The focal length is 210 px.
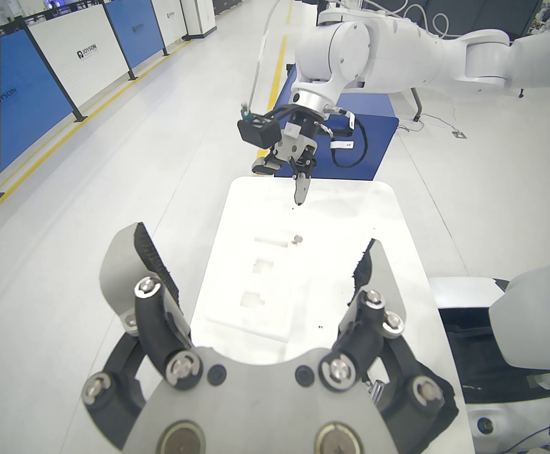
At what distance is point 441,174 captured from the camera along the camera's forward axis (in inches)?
65.51

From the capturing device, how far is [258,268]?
1.789 feet

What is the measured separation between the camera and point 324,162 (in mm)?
795

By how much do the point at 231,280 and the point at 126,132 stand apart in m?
2.626

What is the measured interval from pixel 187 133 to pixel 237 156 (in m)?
0.746

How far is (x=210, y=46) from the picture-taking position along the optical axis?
4.338 metres

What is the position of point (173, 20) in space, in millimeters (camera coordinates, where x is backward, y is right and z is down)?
(-4153, -1966, -4606)

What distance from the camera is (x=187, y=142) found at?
6.791ft

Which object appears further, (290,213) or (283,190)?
(283,190)

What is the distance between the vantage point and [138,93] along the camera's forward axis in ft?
9.822

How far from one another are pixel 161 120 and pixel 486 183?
10.854 feet

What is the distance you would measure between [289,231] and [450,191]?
1703 millimetres

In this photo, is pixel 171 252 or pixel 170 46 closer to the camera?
pixel 171 252

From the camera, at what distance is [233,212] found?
0.698 m

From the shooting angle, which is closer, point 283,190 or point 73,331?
point 283,190

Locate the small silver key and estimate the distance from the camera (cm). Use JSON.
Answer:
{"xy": [296, 239], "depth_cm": 59.2}

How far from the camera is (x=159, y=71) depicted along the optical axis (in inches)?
139.33

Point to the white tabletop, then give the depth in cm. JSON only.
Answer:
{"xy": [396, 257], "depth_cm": 57.5}

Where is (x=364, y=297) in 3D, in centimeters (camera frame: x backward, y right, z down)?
(-8.3, 4.2, 2.7)

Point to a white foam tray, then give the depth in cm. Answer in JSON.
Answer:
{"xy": [249, 319], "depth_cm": 46.2}
